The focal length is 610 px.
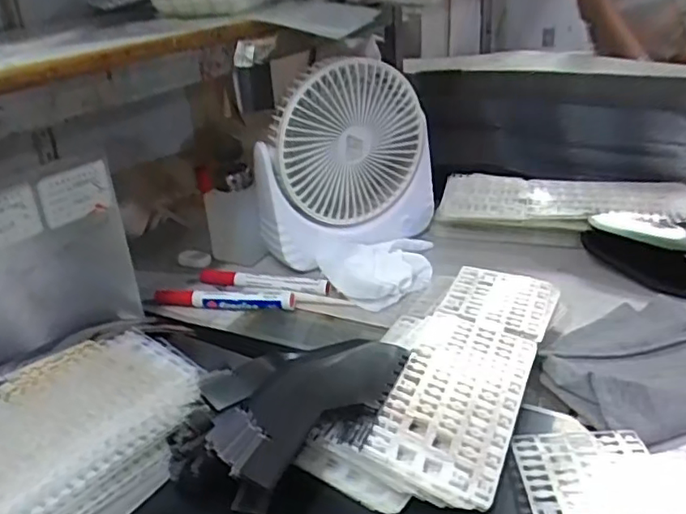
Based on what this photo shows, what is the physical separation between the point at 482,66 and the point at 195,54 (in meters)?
0.52

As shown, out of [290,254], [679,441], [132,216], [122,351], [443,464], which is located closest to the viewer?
[443,464]

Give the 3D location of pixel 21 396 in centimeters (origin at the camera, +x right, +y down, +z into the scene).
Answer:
(-21.1, 9.2, 40.0)

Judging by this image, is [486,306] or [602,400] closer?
[602,400]

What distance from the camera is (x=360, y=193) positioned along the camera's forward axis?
648 mm

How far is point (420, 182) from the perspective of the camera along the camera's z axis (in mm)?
682

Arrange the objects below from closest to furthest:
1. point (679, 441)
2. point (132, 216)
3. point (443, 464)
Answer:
point (443, 464) < point (679, 441) < point (132, 216)

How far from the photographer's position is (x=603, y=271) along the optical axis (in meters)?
0.59

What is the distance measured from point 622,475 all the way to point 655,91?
52.8 cm

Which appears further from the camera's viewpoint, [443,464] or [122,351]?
[122,351]

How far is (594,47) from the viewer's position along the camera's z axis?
120.3 centimetres

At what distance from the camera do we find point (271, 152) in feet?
1.92

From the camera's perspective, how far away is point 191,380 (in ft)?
1.40

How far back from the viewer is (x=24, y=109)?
1.118 feet

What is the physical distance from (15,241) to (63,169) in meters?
0.07

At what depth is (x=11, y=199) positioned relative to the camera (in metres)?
0.44

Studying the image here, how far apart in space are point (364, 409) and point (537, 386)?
0.15 metres

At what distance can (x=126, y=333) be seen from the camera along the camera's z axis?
46.4 centimetres

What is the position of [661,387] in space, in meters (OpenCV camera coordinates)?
(0.214, 0.087, 0.410)

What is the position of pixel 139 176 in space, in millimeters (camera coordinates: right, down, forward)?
(-274, -109, 820)

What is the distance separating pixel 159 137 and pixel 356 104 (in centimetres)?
34.2

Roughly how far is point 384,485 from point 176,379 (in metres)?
0.16

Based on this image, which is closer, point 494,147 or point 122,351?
point 122,351
